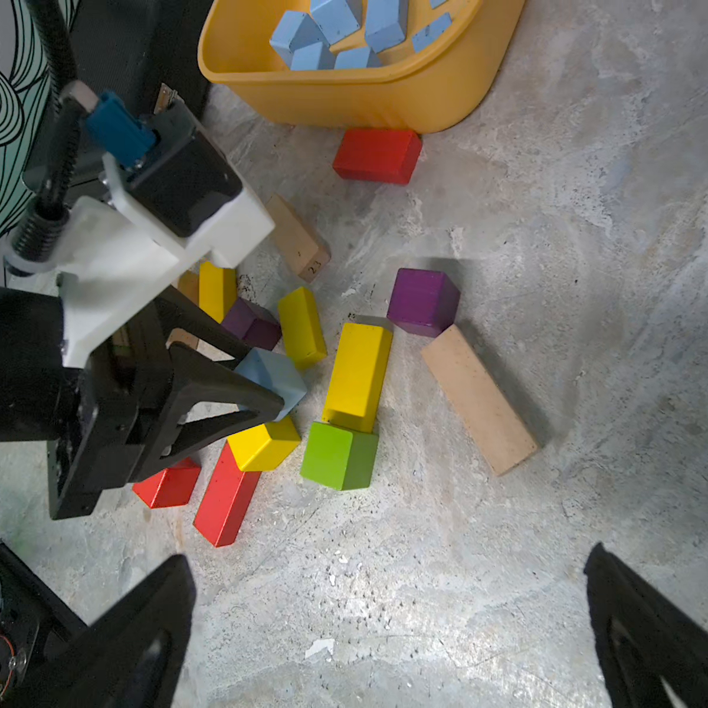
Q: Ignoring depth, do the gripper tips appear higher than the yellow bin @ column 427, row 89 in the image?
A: No.
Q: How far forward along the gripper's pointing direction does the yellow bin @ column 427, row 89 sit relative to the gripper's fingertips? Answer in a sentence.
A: Moving straight along its axis, the tool tip reaches the level of the yellow bin after 20.5 cm.
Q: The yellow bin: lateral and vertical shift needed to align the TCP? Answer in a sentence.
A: For a straight-on approach to the yellow bin, shift the end effector 2.5 cm right and 11.0 cm up.
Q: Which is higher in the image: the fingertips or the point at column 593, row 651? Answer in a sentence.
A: In the image, the fingertips appear higher than the point at column 593, row 651.
